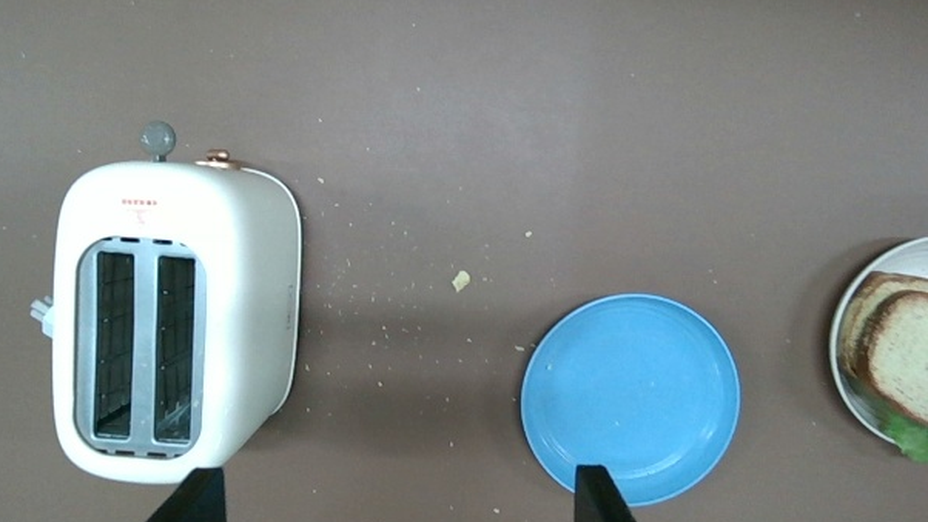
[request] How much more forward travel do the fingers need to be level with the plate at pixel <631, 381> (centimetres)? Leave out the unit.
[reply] 38.3
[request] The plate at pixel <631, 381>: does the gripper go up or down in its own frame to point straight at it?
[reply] down
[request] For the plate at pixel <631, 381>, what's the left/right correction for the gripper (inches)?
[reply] 7.4 to the right
